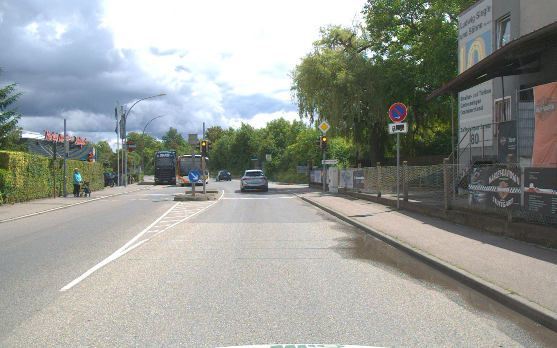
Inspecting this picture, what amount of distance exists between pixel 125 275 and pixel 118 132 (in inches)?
1699

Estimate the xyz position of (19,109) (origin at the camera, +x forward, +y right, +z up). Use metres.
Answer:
(26.09, -14.71, 3.29)

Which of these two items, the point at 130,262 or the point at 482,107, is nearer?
the point at 130,262

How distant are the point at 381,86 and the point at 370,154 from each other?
9.77 metres

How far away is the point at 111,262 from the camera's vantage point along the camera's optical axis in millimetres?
7609

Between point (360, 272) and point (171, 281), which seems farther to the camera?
point (360, 272)

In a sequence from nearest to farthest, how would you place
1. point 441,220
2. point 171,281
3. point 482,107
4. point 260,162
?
point 171,281, point 441,220, point 482,107, point 260,162

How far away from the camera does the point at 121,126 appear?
5054 centimetres

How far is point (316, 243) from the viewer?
969 centimetres

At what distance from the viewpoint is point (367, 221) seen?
12740mm

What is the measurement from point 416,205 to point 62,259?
1007cm

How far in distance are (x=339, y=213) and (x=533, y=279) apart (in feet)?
30.3

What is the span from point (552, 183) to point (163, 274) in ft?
21.6

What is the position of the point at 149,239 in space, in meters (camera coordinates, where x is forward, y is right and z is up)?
(10.13, -2.89, -1.42)

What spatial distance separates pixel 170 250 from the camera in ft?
29.0

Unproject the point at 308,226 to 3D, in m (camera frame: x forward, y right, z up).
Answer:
(12.63, 0.69, -1.43)

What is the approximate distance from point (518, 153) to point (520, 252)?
12.8 ft

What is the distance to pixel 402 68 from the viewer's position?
100 ft

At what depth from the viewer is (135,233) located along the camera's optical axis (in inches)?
440

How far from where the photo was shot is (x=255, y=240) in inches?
396

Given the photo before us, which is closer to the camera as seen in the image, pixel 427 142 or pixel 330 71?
pixel 330 71

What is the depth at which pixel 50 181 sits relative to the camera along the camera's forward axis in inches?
975

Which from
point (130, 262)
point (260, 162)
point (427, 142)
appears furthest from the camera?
point (260, 162)
